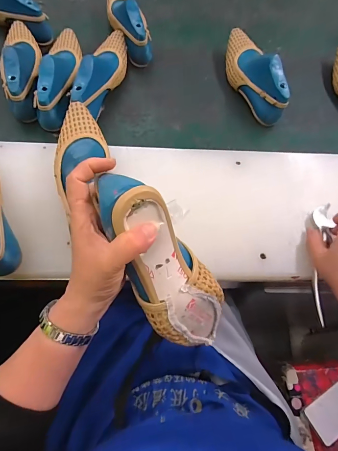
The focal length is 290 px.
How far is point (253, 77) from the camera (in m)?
0.58
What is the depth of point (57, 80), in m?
0.54
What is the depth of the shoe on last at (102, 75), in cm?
58.5
